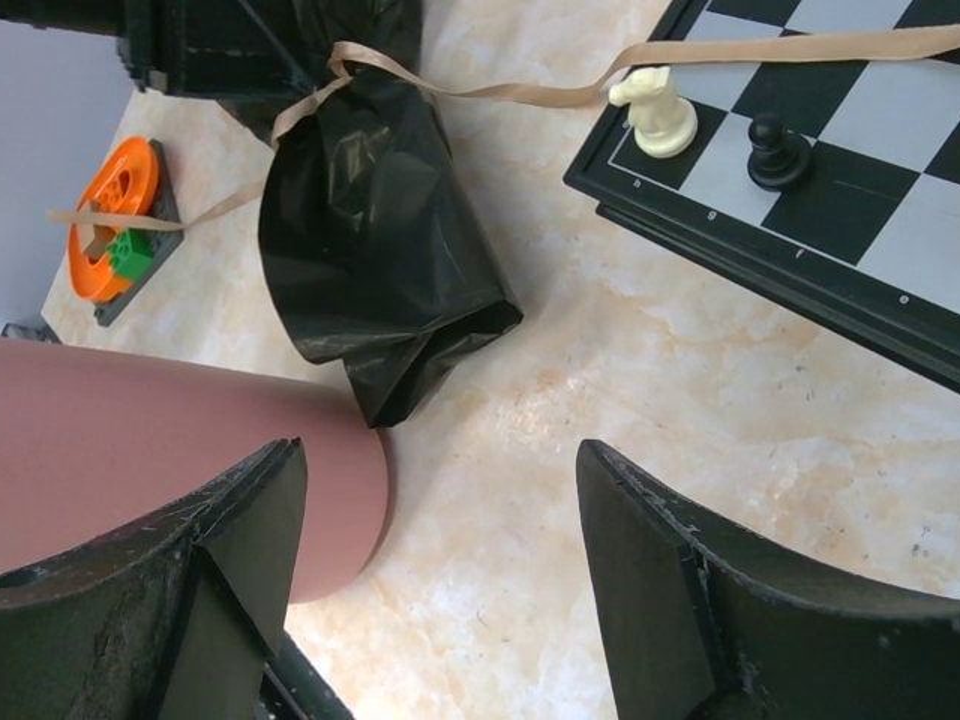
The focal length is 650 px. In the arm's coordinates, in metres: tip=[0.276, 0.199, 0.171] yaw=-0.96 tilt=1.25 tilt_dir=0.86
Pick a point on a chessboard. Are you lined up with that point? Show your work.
Chessboard: pixel (891, 248)
Where the gripper would land if lowered straight down: (659, 505)
Gap right in the image ≈ 0.097 m
Gap up in the image ≈ 0.075 m
Image right, in the arm's axes = (cos(yaw), sin(yaw)) = (cos(-0.96), sin(-0.96)) = (0.574, -0.819)
Image up, in the arm's axes = (-sin(yaw), cos(yaw)) = (0.819, 0.574)
Move = gap right · image right + gap up · image up = 0.097 · (0.574, -0.819) + 0.075 · (0.819, 0.574) = (0.117, -0.036) m
Goal = tip + move = (0.276, 0.199) + (0.117, -0.036) = (0.393, 0.163) m
Distance to move = √(0.117² + (-0.036)²) = 0.122 m
Lined up (within 0.02 m)? 0.122 ≥ 0.02, so no
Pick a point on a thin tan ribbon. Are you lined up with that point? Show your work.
Thin tan ribbon: pixel (909, 44)
Where the gripper would land if lowered straight down: (659, 505)
Gap right in the image ≈ 0.114 m
Gap up in the image ≈ 0.144 m
Image right, in the arm's axes = (cos(yaw), sin(yaw)) = (cos(-0.96), sin(-0.96)) = (0.574, -0.819)
Image up, in the arm's axes = (-sin(yaw), cos(yaw)) = (0.819, 0.574)
Move = gap right · image right + gap up · image up = 0.114 · (0.574, -0.819) + 0.144 · (0.819, 0.574) = (0.183, -0.011) m
Goal = tip + move = (0.276, 0.199) + (0.183, -0.011) = (0.459, 0.188) m
Distance to move = √(0.183² + (-0.011)²) = 0.183 m
Lined up (within 0.02 m)? 0.183 ≥ 0.02, so no
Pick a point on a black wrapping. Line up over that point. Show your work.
Black wrapping: pixel (393, 299)
Where the gripper would land if lowered straight down: (659, 505)
Gap right in the image ≈ -0.092 m
Gap up in the image ≈ 0.093 m
Image right, in the arm's axes = (cos(yaw), sin(yaw)) = (cos(-0.96), sin(-0.96)) = (0.574, -0.819)
Image up, in the arm's axes = (-sin(yaw), cos(yaw)) = (0.819, 0.574)
Move = gap right · image right + gap up · image up = -0.092 · (0.574, -0.819) + 0.093 · (0.819, 0.574) = (0.023, 0.129) m
Goal = tip + move = (0.276, 0.199) + (0.023, 0.129) = (0.299, 0.328) m
Distance to move = √(0.023² + 0.129²) = 0.131 m
Already lined up (within 0.02 m)? 0.131 ≥ 0.02, so no
